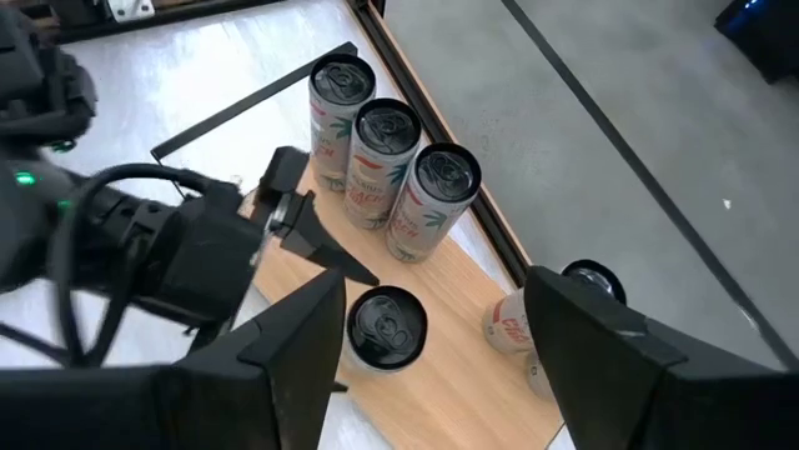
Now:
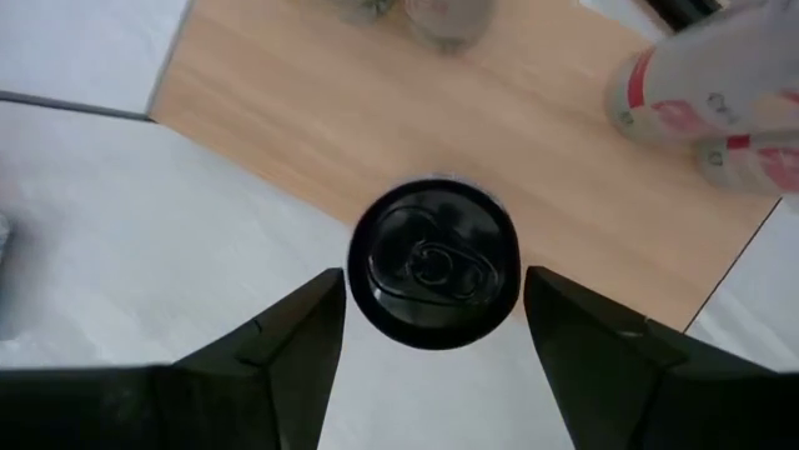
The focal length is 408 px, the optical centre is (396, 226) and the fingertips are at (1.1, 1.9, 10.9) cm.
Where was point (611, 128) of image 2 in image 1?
[483, 336]
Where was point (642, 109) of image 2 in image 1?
[498, 324]
